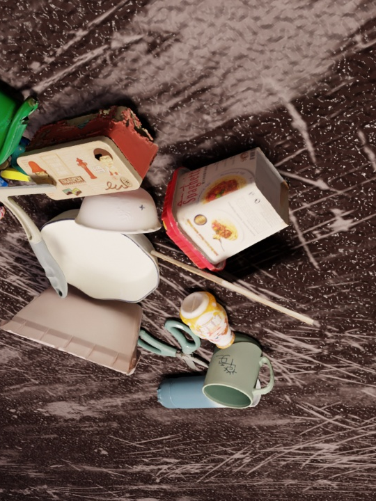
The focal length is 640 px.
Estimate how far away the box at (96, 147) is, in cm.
81.2
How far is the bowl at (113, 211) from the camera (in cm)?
85.8
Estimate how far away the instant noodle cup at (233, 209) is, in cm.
77.6
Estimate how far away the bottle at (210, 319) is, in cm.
103.6
